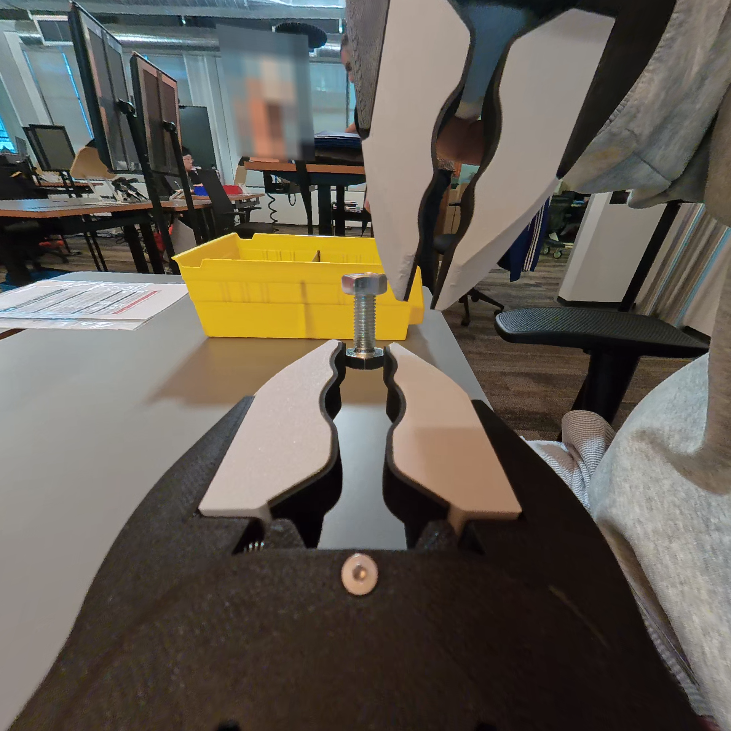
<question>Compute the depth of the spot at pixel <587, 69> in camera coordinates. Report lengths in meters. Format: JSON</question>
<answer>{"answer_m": 0.090}</answer>
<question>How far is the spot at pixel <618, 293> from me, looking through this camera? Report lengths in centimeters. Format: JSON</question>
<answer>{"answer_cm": 259.5}</answer>
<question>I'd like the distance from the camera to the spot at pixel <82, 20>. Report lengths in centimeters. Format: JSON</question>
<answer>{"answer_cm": 68.4}</answer>
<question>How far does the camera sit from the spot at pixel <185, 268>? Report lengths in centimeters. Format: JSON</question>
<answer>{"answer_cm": 34.5}</answer>
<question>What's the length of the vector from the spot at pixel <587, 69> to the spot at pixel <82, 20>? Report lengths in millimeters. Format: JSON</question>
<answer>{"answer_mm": 1144}</answer>
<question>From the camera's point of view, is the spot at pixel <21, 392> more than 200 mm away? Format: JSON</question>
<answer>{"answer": true}</answer>
